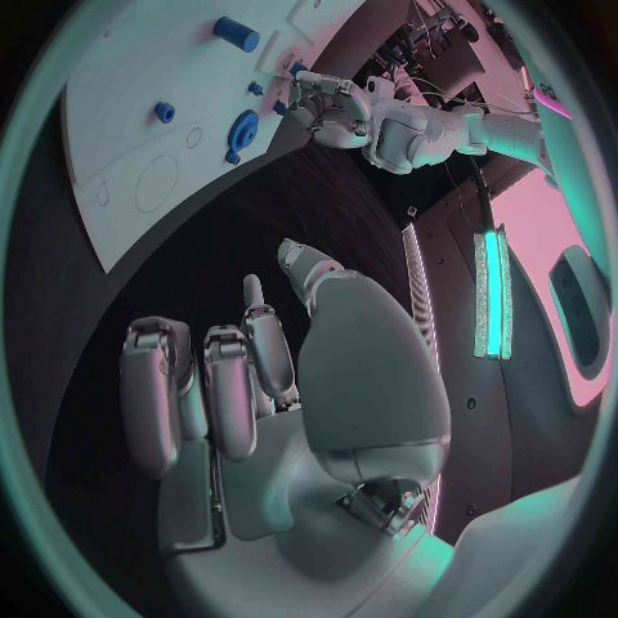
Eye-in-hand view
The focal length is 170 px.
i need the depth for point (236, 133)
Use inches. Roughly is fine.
8 in

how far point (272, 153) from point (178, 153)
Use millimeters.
358 mm

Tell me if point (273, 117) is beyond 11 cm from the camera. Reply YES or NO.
YES

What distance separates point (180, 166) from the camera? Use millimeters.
155 mm

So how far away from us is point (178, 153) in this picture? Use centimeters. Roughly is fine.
14 cm

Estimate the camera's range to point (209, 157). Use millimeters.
195 mm

